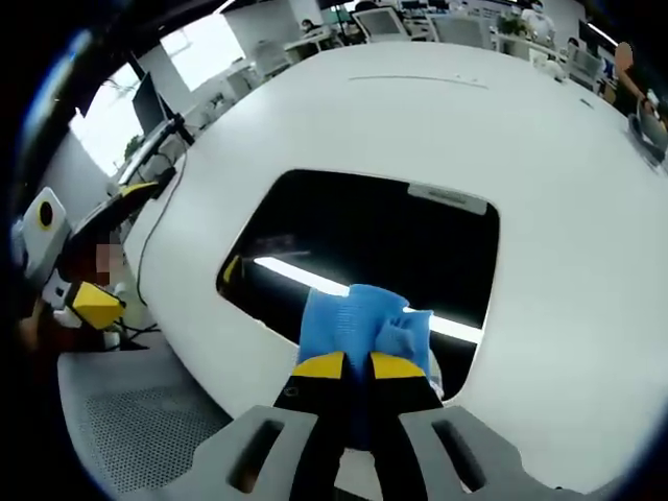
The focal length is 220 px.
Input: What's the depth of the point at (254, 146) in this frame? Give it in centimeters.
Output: 31.3 cm
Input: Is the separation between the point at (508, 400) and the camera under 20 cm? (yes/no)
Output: yes
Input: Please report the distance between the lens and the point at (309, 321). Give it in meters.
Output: 0.128 m
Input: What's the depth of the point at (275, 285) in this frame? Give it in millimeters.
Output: 171 mm
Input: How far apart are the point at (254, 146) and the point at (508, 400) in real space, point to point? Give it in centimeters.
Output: 44.1 cm
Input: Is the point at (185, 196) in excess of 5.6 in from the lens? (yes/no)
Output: yes
